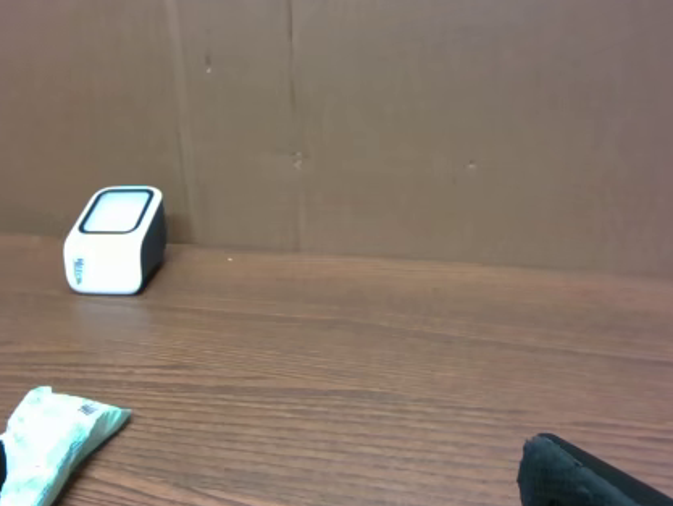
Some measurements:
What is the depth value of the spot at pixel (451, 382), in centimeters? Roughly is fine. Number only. 42
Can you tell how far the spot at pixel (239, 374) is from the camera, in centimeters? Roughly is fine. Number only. 42
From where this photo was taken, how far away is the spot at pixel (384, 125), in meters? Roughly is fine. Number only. 0.59
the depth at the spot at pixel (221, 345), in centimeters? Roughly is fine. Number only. 46
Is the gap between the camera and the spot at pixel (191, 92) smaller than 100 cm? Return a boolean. True
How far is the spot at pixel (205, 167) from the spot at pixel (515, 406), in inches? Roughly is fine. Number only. 17
